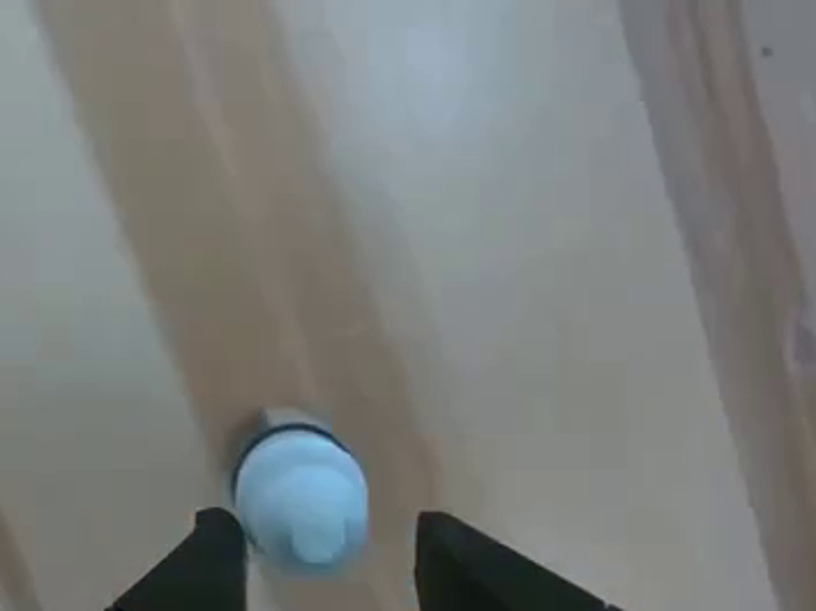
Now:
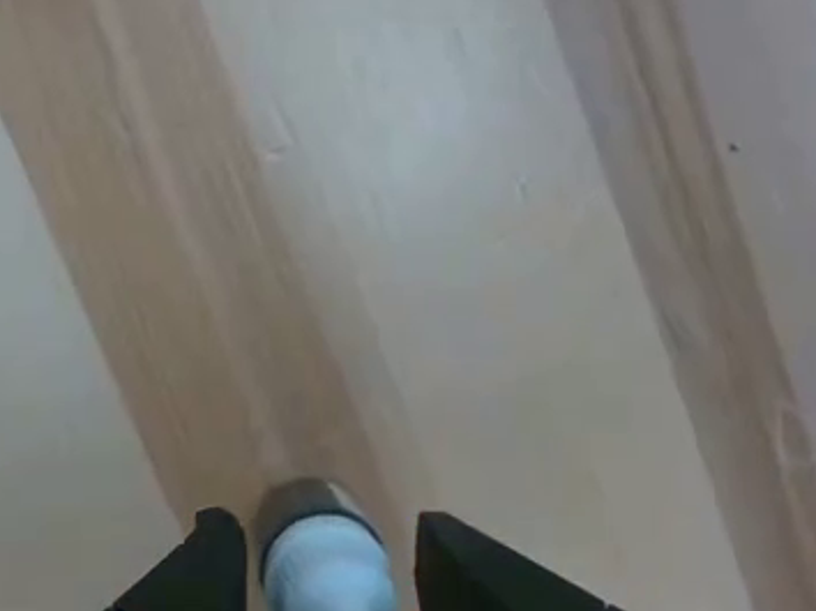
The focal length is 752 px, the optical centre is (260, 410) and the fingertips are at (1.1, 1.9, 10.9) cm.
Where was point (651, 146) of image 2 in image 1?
[684, 47]
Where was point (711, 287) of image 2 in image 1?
[736, 198]
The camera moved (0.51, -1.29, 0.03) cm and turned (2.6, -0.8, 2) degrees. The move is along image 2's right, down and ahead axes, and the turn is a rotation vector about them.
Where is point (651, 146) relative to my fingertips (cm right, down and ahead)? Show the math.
Match in image 1: (684, 47)
Lens distortion: small
With the camera's turn undone = (684, 47) rotated by (-2.6, 0.8, -2) degrees = (677, 71)
Parallax in y = 71 - 146 = -75 px
Pixels from centre = 71 - 410 = -339 px
Depth = (focal length * move down - pixels from centre * move ahead) / parallax = (752 * (-1.29) - (-339) * 0.03) / (-75) = (-970.08 - (-10.17)) / (-75) = -959.91 / (-75) = 12.8 cm
Right of the camera = (x - centre x) * depth / focal length = (651 - 260) * 12.8 / 752 = 6.7 cm
Down from the camera = (y - centre y) * depth / focal length = (146 - 410) * 12.8 / 752 = -4.5 cm
From the fingertips = (right, down, depth) - fingertips = (6.7, -4.5, 12.8) - (1.1, 1.9, 10.9) = (5.6, -6.4, 1.9) cm
Between the fingers? no
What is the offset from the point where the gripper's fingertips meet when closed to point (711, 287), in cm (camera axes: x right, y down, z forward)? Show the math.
Match in image 1: (736, 198)
Lens distortion: small
With the camera's turn undone = (736, 198) rotated by (-2.6, 0.8, -2) degrees = (738, 216)
Parallax in y = 216 - 287 = -71 px
Pixels from centre = 216 - 410 = -194 px
Depth = (focal length * move down - pixels from centre * move ahead) / parallax = (752 * (-1.29) - (-194) * 0.03) / (-71) = (-970.08 - (-5.82)) / (-71) = -964.26 / (-71) = 13.6 cm
Right of the camera = (x - centre x) * depth / focal length = (711 - 260) * 13.6 / 752 = 8.2 cm
Down from the camera = (y - centre y) * depth / focal length = (287 - 410) * 13.6 / 752 = -2.2 cm
From the fingertips = (right, down, depth) - fingertips = (8.2, -2.2, 13.6) - (1.1, 1.9, 10.9) = (7.1, -4.1, 2.7) cm
Between the fingers? no
